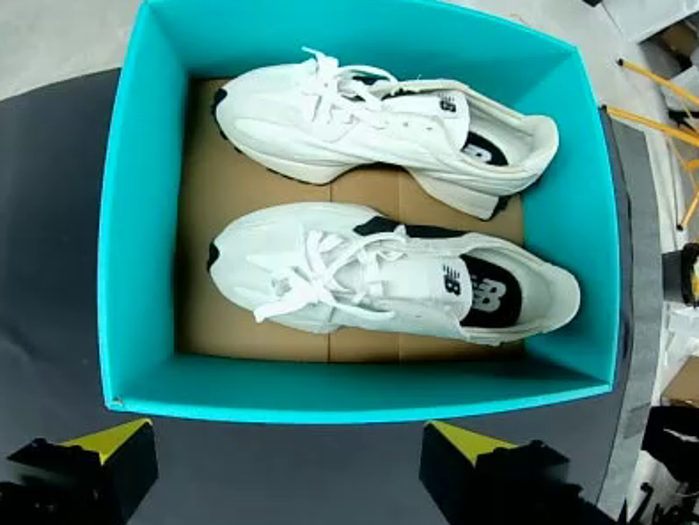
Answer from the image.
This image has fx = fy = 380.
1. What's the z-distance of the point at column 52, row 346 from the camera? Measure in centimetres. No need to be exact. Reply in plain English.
In this image, the depth of the point at column 52, row 346 is roughly 29 cm.
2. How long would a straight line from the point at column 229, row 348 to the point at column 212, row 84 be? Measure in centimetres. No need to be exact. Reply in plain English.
As the crow flies, the point at column 229, row 348 to the point at column 212, row 84 is 27 cm.
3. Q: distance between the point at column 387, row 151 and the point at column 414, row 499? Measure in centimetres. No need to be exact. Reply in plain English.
The estimated distance from the point at column 414, row 499 to the point at column 387, row 151 is 35 cm.
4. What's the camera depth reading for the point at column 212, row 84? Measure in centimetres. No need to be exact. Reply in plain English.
From where the picture was taken, the point at column 212, row 84 is about 33 cm away.
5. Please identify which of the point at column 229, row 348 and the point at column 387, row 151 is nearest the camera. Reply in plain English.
Looking at the point at column 229, row 348 and the point at column 387, row 151, what sits nearer the lens is the point at column 387, row 151.
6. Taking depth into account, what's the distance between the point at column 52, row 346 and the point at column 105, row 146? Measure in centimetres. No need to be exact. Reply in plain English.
The direct distance between the point at column 52, row 346 and the point at column 105, row 146 works out to 22 cm.
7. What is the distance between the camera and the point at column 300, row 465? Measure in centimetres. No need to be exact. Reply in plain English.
Looking through the camera, the point at column 300, row 465 is about 33 cm away.
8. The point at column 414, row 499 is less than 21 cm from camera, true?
No.
